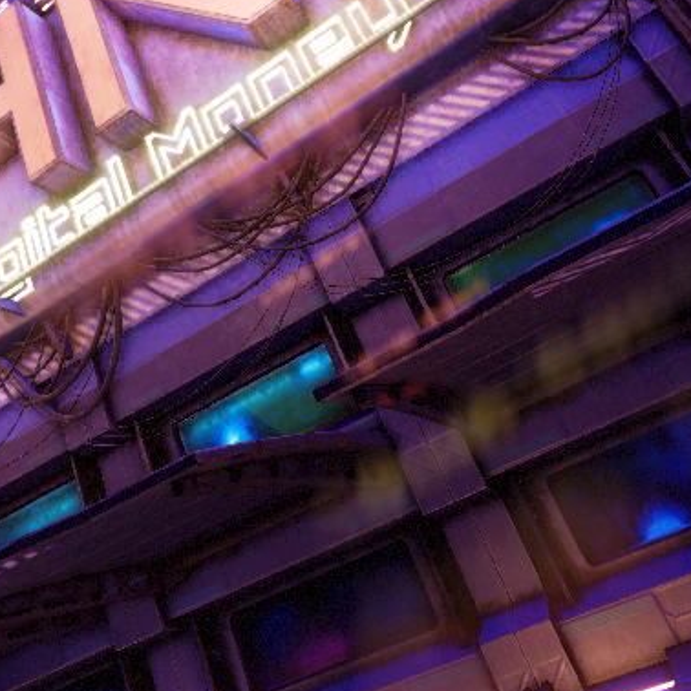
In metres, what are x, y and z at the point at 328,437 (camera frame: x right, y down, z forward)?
(-0.16, 0.88, 5.84)

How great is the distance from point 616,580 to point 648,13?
6.82 metres

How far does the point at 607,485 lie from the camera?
7384mm

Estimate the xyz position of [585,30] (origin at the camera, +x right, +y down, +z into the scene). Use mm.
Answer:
(2932, -3856, 6744)

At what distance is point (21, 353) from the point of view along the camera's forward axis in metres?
9.50

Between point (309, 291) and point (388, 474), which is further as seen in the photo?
point (309, 291)

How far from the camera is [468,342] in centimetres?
390

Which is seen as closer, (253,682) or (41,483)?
(253,682)

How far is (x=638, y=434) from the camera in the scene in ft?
23.4

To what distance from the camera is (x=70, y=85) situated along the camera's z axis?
30.7 feet

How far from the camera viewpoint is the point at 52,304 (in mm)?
9152

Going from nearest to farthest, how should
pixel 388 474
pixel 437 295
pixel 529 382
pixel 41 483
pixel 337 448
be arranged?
pixel 337 448 < pixel 529 382 < pixel 388 474 < pixel 437 295 < pixel 41 483

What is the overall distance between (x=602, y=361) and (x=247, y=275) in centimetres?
512

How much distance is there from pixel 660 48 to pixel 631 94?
0.61 meters

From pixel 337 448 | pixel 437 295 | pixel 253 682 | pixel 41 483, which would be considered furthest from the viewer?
pixel 41 483

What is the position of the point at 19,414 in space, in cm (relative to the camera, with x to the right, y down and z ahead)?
(-524, 105, 967)

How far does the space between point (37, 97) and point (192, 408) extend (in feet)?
17.5

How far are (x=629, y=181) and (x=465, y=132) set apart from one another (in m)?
2.30

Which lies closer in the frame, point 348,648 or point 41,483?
point 348,648

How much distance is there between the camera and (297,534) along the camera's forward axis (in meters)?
8.13

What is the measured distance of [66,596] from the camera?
855cm

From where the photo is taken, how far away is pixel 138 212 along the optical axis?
847 cm

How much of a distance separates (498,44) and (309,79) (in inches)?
102
